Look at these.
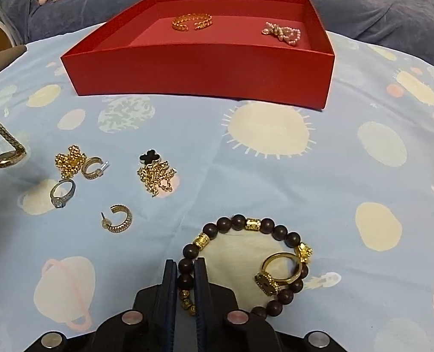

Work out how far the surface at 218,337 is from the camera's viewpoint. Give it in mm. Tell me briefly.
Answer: About 66 mm.
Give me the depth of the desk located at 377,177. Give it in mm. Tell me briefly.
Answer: That's 159 mm.
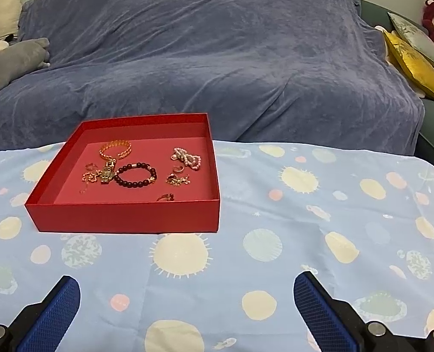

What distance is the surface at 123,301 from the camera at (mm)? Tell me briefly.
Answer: Looks like 226 mm.
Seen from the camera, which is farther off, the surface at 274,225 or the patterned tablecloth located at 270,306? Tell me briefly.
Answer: The surface at 274,225, it's more distant.
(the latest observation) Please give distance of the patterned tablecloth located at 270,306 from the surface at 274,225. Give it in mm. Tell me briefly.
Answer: Close to 112 mm.
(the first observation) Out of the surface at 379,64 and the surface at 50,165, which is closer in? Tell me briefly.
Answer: Looks like the surface at 50,165.
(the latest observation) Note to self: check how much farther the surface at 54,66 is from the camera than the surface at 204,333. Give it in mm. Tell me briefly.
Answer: 856 mm farther.
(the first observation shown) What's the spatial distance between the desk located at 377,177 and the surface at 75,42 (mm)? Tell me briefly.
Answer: 456 mm or so.
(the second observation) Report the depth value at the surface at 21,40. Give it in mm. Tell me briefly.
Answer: The camera is 1123 mm from the surface at 21,40.
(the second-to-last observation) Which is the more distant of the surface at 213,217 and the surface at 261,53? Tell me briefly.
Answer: I think the surface at 261,53.
